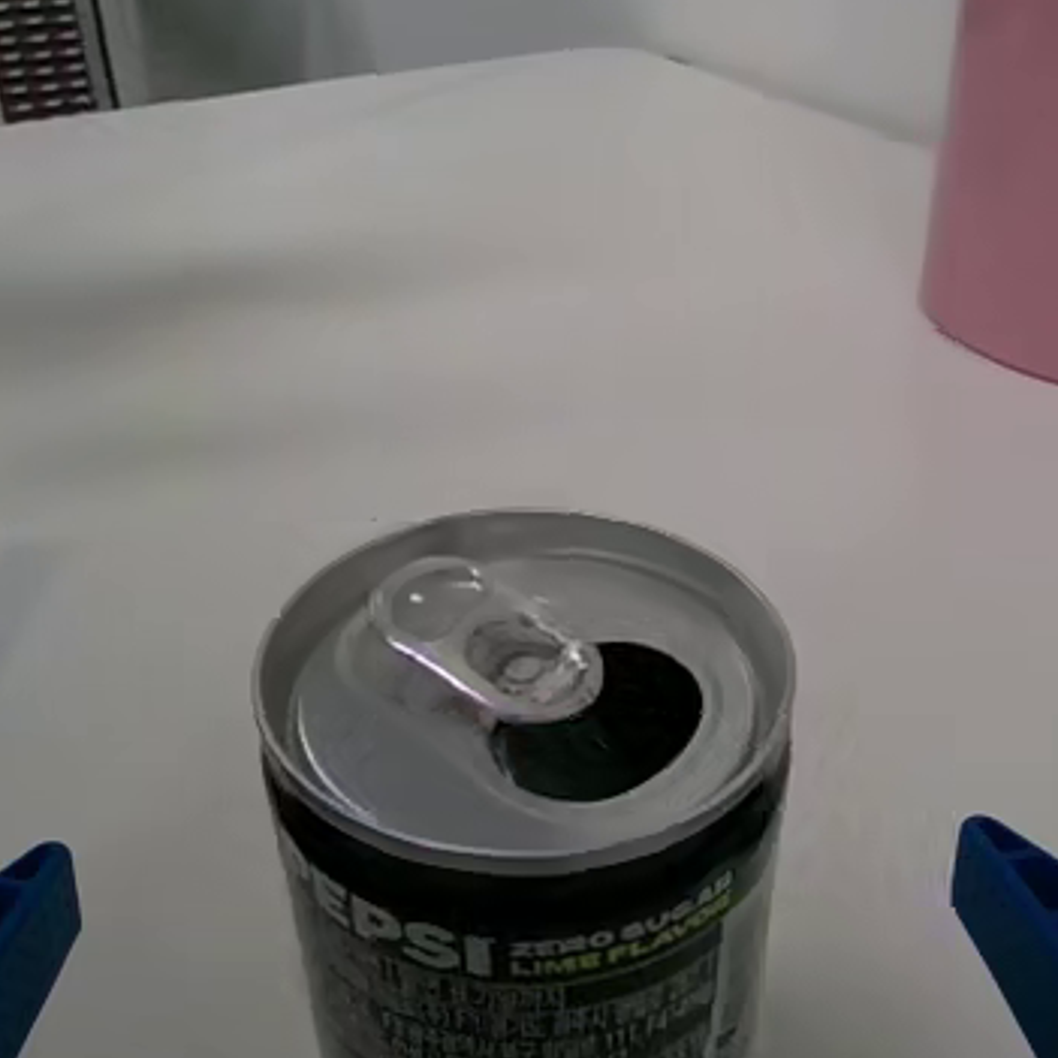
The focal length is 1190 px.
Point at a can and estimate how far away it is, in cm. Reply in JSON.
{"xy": [525, 929], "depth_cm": 9.7}
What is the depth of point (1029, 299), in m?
0.383
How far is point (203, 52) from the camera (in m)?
1.847
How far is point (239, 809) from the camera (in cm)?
23.7
